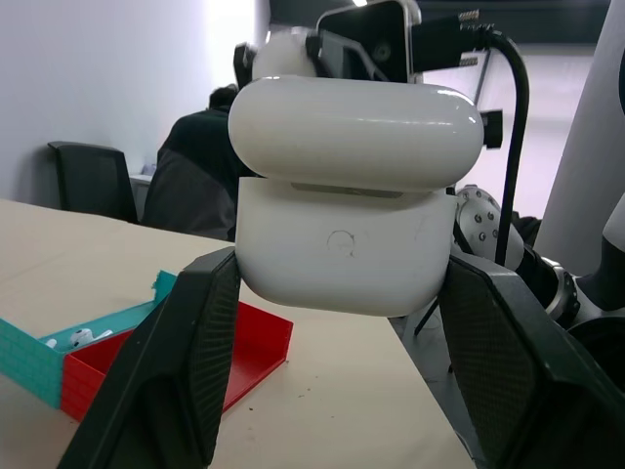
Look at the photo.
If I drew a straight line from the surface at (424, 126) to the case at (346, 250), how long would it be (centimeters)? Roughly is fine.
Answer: Straight line: 3 centimeters.
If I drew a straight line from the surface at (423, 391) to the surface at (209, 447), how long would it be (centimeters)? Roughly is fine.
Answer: Straight line: 32 centimeters.
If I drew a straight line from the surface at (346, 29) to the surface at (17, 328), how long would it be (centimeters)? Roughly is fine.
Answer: Straight line: 27 centimeters.
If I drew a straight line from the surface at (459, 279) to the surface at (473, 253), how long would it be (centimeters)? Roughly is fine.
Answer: Straight line: 18 centimeters.
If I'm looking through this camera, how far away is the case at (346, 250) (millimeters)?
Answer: Close to 87 millimeters.
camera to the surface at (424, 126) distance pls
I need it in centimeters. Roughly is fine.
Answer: The surface at (424, 126) sits about 7 centimeters away.
